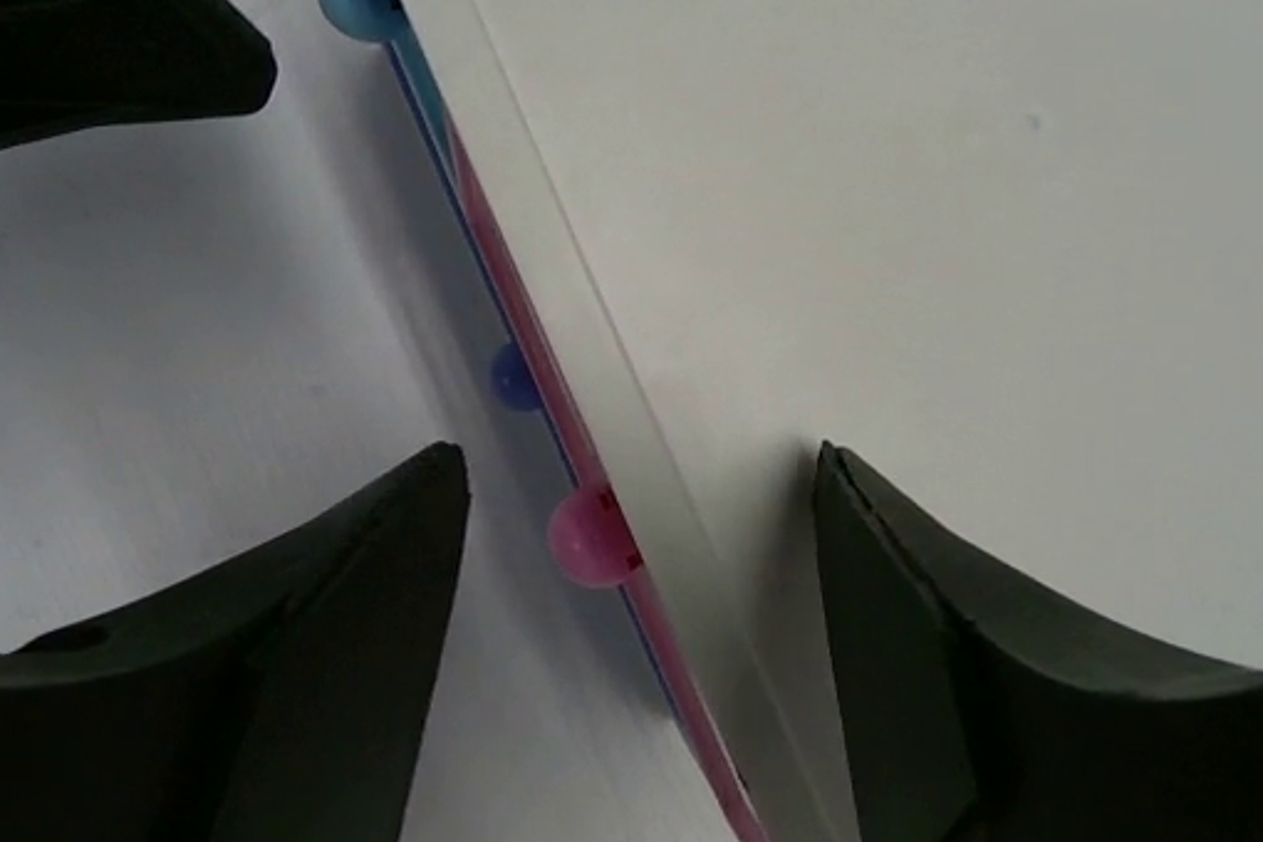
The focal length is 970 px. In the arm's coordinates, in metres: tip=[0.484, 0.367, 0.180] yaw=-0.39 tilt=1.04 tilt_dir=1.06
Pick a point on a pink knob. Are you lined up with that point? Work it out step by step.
Pink knob: at (590, 536)
Spot straight below the gripper: (638, 466)
Error right in the picture: about -0.003 m
Error up in the picture: about -0.011 m
Picture right, in the arm's axes = (cos(yaw), sin(yaw)) = (cos(-0.39), sin(-0.39)) = (0.925, -0.380)
Picture up, in the arm's axes = (-sin(yaw), cos(yaw)) = (0.380, 0.925)
Move = error right * picture right + error up * picture up = -0.003 * (0.925, -0.380) + (-0.011) * (0.380, 0.925) = (-0.007, -0.009) m
Goal = tip + move = (0.484, 0.367) + (-0.007, -0.009) = (0.477, 0.358) m
Distance to move = sqrt((-0.007)^2 + (-0.009)^2) = 0.011 m
Lined up (within 0.02 m)? 0.011 < 0.02, so yes
